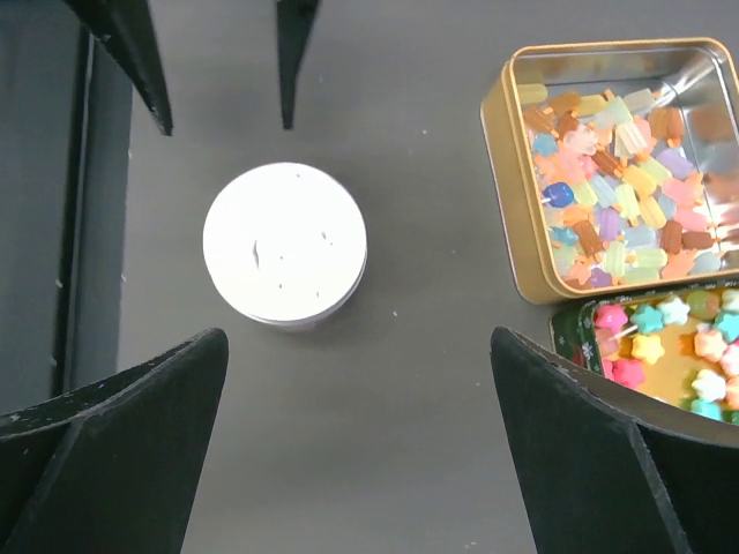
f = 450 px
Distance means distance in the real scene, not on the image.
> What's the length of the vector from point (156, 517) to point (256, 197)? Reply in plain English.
The direct distance between point (156, 517) and point (256, 197) works out to 0.164 m.
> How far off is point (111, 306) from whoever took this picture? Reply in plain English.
The camera is separated from point (111, 306) by 0.315 m.
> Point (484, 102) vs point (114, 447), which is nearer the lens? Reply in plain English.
Comparing point (484, 102) with point (114, 447), the nearer to the camera is point (114, 447).
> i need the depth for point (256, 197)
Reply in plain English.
Looking through the camera, point (256, 197) is about 0.233 m away.
